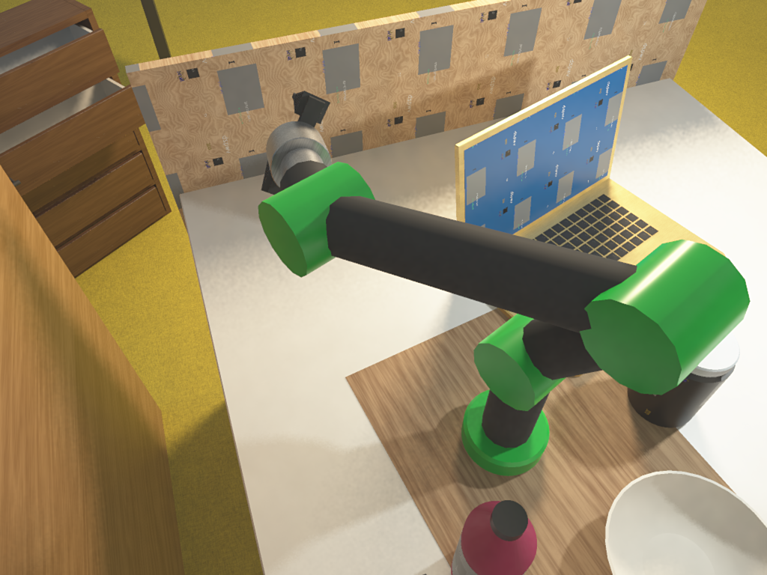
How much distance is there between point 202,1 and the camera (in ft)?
9.616

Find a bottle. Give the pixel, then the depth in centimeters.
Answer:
(495,540), 50.1 centimeters

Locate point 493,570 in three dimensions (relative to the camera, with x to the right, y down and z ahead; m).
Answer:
(0.097, 0.248, 0.512)

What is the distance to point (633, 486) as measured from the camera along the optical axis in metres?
0.646

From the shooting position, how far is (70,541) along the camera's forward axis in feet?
2.468

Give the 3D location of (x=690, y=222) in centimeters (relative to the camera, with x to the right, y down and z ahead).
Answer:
(50.9, -10.7, 97.0)

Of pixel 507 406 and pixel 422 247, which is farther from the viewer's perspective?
pixel 507 406

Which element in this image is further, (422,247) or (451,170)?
(451,170)

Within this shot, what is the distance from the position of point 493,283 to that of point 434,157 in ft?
2.204

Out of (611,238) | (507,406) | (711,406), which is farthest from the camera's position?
(611,238)

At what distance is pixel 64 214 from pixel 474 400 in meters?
1.417

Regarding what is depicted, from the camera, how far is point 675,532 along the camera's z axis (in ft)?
2.157

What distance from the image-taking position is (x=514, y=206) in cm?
88.7

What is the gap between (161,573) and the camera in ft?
3.627

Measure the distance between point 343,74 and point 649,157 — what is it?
57.6 centimetres

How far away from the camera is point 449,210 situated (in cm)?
99.2

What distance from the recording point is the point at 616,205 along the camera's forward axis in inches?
38.44

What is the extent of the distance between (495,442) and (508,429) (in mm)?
44
